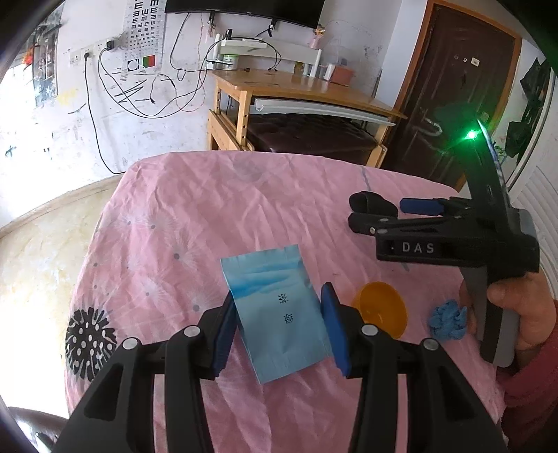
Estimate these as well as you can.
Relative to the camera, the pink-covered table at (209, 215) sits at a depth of 6.3 inches.
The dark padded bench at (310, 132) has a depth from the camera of 41.2 inches.
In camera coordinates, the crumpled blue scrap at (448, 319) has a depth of 4.6 inches.
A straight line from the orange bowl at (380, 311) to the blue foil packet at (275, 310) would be 3.0 inches long.
